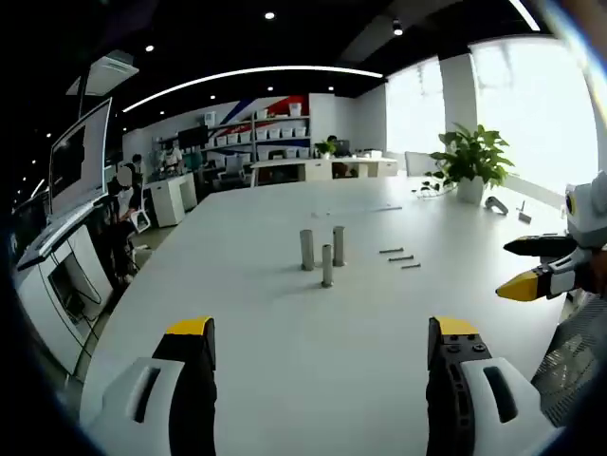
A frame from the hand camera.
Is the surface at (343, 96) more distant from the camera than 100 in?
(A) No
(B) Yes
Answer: B
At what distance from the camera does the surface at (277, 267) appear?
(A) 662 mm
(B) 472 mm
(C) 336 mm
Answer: C
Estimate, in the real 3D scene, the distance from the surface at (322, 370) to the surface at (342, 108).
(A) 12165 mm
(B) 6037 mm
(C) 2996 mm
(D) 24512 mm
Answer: B
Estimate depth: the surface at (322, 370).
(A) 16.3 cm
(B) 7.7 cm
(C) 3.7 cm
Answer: A
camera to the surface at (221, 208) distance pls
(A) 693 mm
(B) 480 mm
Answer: A
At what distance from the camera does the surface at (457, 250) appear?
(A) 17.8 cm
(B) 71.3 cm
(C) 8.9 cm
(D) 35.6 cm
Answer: D
